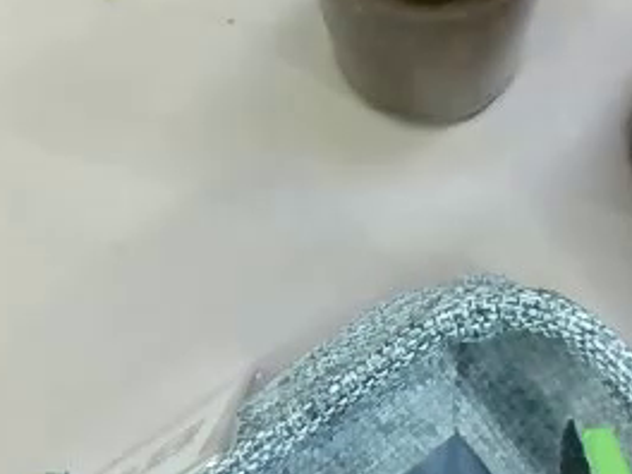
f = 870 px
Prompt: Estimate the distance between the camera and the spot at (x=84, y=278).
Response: About 25.4 cm from the camera.

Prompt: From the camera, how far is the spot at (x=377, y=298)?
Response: The depth is 24.5 cm.

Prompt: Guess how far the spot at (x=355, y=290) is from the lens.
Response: That's 24.6 cm.

